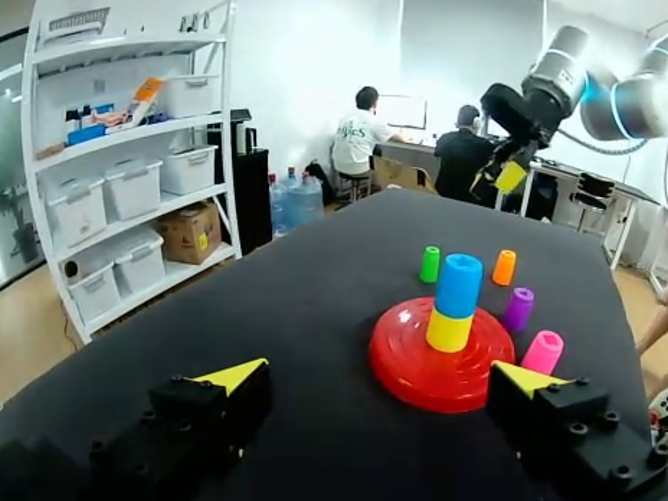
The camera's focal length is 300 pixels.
I'd like the distance from the camera to the spot at (612,111). -> 28.1 cm.
From the spot at (579,195), how far is the spot at (411,495)? -> 254.5 cm.
So how far away from us is the spot at (411,495) in this picture? -> 17.8 cm.
